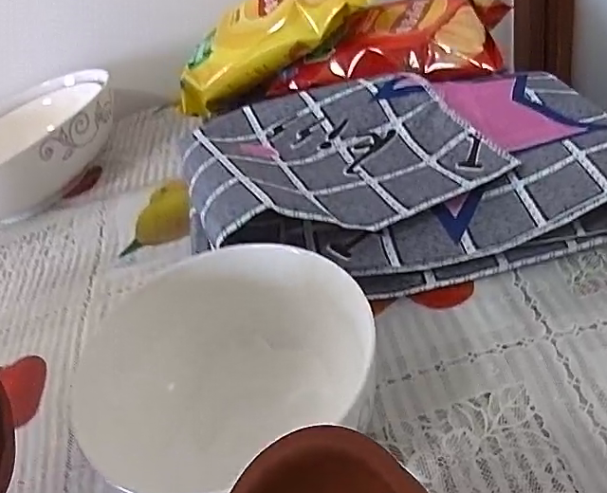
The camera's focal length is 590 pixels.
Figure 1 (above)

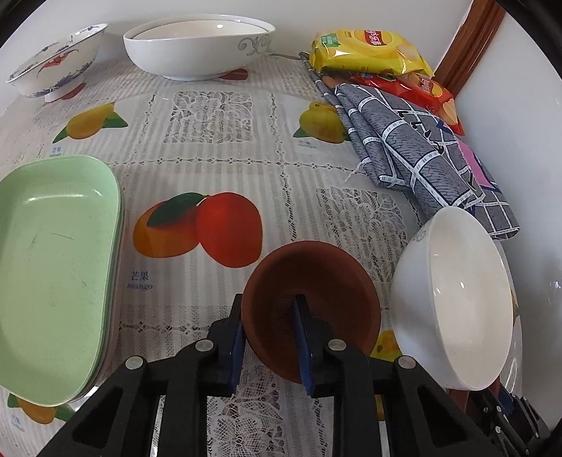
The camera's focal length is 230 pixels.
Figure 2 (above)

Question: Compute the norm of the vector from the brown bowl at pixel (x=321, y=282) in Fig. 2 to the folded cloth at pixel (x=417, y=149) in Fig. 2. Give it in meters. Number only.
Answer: 0.134

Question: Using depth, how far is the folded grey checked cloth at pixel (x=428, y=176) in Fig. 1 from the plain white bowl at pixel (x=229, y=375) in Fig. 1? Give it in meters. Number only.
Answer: 0.159

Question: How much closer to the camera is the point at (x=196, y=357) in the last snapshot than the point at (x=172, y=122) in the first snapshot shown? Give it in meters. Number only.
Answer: 0.479

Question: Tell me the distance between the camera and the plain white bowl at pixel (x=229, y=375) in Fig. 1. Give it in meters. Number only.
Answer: 0.258

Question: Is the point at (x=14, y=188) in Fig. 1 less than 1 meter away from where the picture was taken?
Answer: yes

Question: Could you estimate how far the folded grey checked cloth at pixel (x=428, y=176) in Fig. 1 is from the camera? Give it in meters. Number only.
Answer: 0.328

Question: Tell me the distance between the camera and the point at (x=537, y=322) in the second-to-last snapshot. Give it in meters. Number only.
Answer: 0.261

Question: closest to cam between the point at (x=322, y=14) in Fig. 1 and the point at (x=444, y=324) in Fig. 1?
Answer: point at (x=444, y=324) in Fig. 1

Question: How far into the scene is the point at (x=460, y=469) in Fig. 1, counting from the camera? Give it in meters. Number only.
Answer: 0.212

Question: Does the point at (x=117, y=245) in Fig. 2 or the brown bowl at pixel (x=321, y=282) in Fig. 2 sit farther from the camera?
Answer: brown bowl at pixel (x=321, y=282) in Fig. 2

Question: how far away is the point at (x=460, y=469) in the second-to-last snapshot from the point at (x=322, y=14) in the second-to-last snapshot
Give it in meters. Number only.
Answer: 0.347

